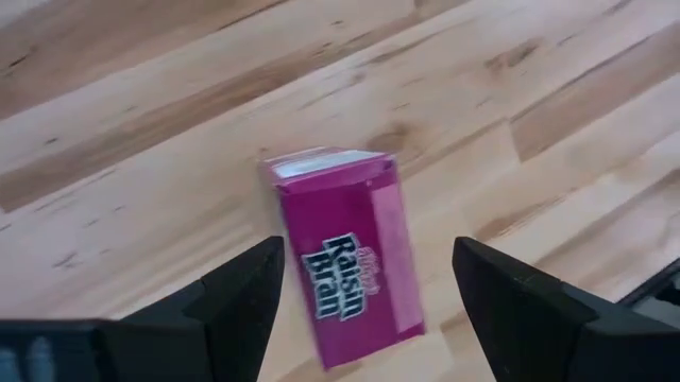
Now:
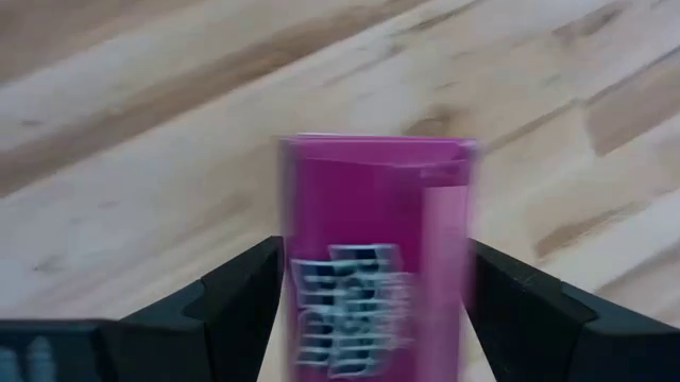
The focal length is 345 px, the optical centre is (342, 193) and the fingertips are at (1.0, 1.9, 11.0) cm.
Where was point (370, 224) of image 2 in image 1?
[339, 222]
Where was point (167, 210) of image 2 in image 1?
[171, 211]
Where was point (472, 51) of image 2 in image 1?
[422, 78]
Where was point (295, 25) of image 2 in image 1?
[278, 58]
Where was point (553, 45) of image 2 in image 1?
[485, 73]
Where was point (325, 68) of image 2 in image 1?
[303, 93]
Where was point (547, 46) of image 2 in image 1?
[480, 74]
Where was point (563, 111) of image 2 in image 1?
[494, 127]
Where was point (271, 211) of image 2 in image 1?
[261, 210]
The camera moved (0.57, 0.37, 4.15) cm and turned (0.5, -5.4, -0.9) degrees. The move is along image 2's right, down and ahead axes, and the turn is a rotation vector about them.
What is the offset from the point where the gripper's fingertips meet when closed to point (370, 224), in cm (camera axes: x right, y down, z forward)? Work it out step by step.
Same point in image 1: (339, 222)
Lens distortion: small
With the camera's turn undone = (339, 222) rotated by (-0.5, 5.4, 0.9) degrees = (371, 225)
Parallax in x = 371 - 370 = 1 px, too small to triangulate
Depth by eye ≈ 8.4 cm
Right of the camera = (x - centre x) × depth / focal length = (370 - 342) × 8.4 / 345 = 0.7 cm
Down from the camera = (y - centre y) × depth / focal length = (224 - 193) × 8.4 / 345 = 0.8 cm
Offset = (right, down, depth) - fingertips = (0.7, 0.8, 8.4) - (1.0, 1.9, 11.0) = (-0.3, -1.1, -2.6) cm
If I closed now, would that point be between the fingertips? no
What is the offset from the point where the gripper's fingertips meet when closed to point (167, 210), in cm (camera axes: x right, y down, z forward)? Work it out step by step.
Same point in image 1: (171, 211)
Lens distortion: small
With the camera's turn undone = (171, 211) rotated by (-0.5, 5.4, 0.9) degrees = (209, 211)
Parallax in x = 209 - 167 = 42 px
Pixels from centre = 209 - 342 = -133 px
Depth = (focal length × move right - pixels from centre × move ahead) / parallax = (345 × 0.57 - (-133) × 4.15) / 42 = (196.65 - (-551.95)) / 42 = 748.6 / 42 = 17.8 cm
Right of the camera = (x - centre x) × depth / focal length = (167 - 342) × 17.8 / 345 = -9.0 cm
Down from the camera = (y - centre y) × depth / focal length = (210 - 193) × 17.8 / 345 = 0.9 cm
Offset = (right, down, depth) - fingertips = (-9.0, 0.9, 17.8) - (1.0, 1.9, 11.0) = (-10.0, -1.0, 6.8) cm
If I closed now, would that point be between the fingertips? no
